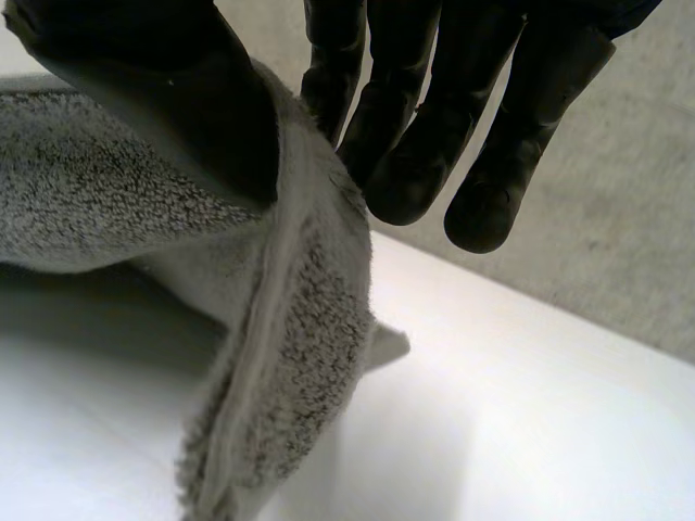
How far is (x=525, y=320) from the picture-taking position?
57.0 centimetres

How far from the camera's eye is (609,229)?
1.936 feet

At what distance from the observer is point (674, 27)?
0.511m

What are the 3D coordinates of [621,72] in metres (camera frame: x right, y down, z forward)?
(0.356, -0.237, 0.542)

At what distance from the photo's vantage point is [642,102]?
54.1 centimetres

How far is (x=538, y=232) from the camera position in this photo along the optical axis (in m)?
0.629

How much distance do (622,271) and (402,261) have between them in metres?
0.308

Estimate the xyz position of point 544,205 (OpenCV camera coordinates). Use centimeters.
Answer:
(29.1, -7.4, 61.7)

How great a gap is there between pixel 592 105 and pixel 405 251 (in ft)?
1.054

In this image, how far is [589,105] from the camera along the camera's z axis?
22.25 inches

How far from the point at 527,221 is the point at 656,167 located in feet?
0.558

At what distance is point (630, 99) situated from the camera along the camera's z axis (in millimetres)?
545

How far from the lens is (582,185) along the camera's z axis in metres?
0.590

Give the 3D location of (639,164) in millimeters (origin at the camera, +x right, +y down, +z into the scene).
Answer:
(389, -122, 558)

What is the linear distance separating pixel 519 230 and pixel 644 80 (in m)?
0.241

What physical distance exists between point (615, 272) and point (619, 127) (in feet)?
0.652

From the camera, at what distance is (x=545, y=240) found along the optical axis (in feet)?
2.057

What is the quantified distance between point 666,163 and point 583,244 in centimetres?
14.1
